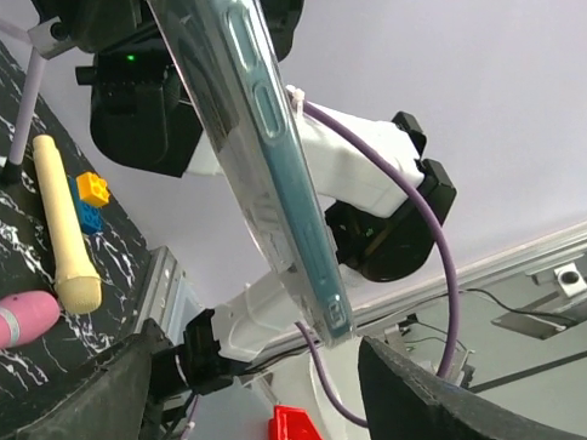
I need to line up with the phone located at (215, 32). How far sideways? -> Estimate: 0.007 m to the left.
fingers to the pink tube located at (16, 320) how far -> 0.329 m.
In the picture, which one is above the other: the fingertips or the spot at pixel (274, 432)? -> In the picture, the fingertips are above the spot at pixel (274, 432).
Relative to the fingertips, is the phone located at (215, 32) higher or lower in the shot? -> The phone located at (215, 32) is higher in the shot.
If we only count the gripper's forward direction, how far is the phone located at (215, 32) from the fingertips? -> About 0.017 m along the axis.
